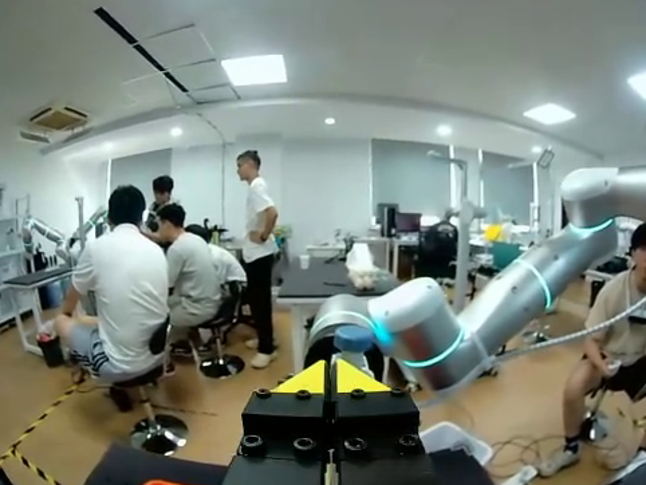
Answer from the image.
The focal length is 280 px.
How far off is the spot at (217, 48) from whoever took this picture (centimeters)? Estimated at 191 centimetres.
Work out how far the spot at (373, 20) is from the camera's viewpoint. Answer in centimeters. Somewhere near 164 centimetres.
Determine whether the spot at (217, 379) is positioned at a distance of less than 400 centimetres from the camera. yes
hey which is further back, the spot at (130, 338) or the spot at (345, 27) Looks like the spot at (345, 27).
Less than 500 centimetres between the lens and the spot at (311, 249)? yes
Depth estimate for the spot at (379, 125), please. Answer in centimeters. The spot at (379, 125) sits about 410 centimetres away.
